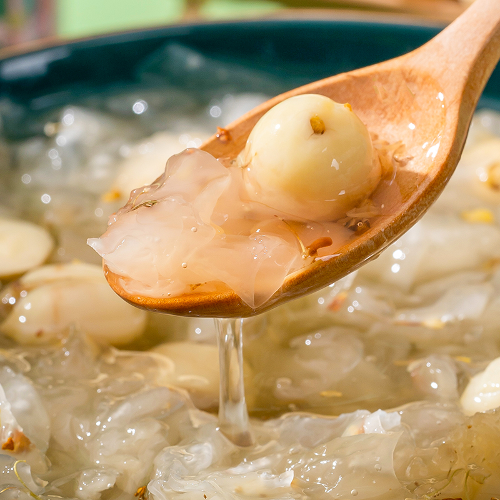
From the camera's point of view, is the dripping liquid strand more than 50 mm away? yes
What is the true 3D distance from the translucent white fungus piece @ x=194, y=237 to the dripping liquid strand @ x=232, y=382, in millimeters? ~25 mm
What's the depth to the translucent white fungus piece @ x=194, y=237, in millimeters? ~101 mm
